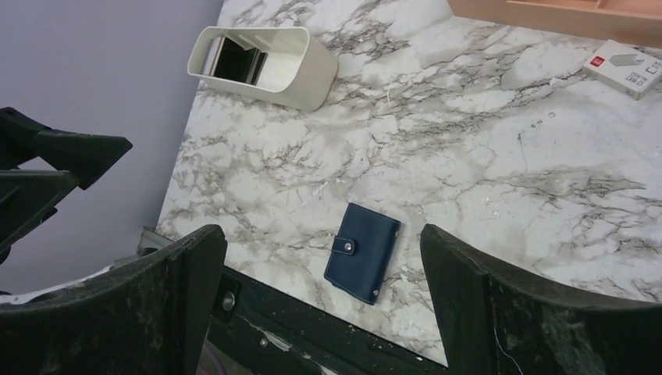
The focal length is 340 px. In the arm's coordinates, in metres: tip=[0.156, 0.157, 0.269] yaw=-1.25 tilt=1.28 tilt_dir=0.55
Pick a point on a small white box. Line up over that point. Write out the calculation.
Small white box: at (624, 68)
Spot straight below the gripper: (478, 273)
Offset right in the image ≈ 0.152 m
Offset up in the image ≈ 0.166 m
Image right, in the arm's axes = (cos(yaw), sin(yaw)) = (cos(-1.25), sin(-1.25)) = (0.315, -0.949)
Image up, in the arm's axes = (-sin(yaw), cos(yaw)) = (0.949, 0.315)
Move = offset right × image right + offset up × image up = 0.152 × (0.315, -0.949) + 0.166 × (0.949, 0.315) = (0.205, -0.092) m
Goal = tip + move = (0.156, 0.157) + (0.205, -0.092) = (0.361, 0.065) m
Length of the move = √(0.205² + (-0.092)²) = 0.225 m
Already lined up (within 0.02 m)? 0.225 ≥ 0.02, so no
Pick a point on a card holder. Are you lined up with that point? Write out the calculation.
Card holder: at (364, 241)
Spot straight below the gripper: (478, 273)
Offset right in the image ≈ -0.124 m
Offset up in the image ≈ 0.043 m
Image right, in the arm's axes = (cos(yaw), sin(yaw)) = (cos(-1.25), sin(-1.25)) = (0.315, -0.949)
Image up, in the arm's axes = (-sin(yaw), cos(yaw)) = (0.949, 0.315)
Move = offset right × image right + offset up × image up = -0.124 × (0.315, -0.949) + 0.043 × (0.949, 0.315) = (0.002, 0.131) m
Goal = tip + move = (0.156, 0.157) + (0.002, 0.131) = (0.158, 0.288) m
Length of the move = √(0.002² + 0.131²) = 0.131 m
Lined up (within 0.02 m)? 0.131 ≥ 0.02, so no
